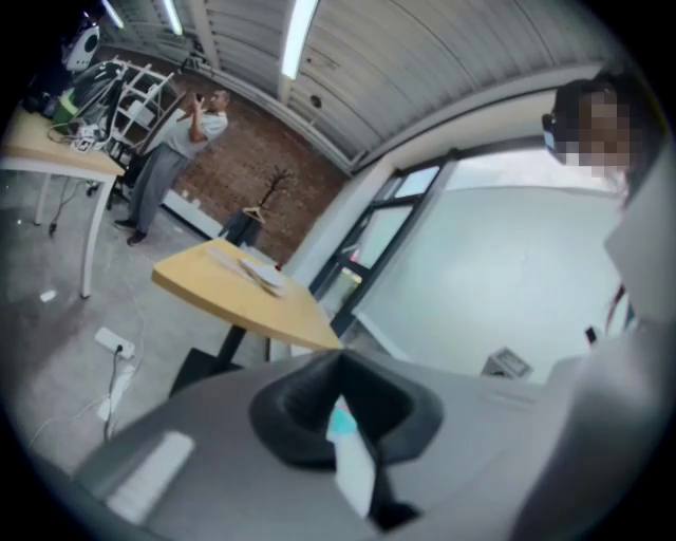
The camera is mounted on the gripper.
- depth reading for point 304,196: 2.79 m
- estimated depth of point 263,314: 0.44 m
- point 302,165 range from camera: 2.62 m
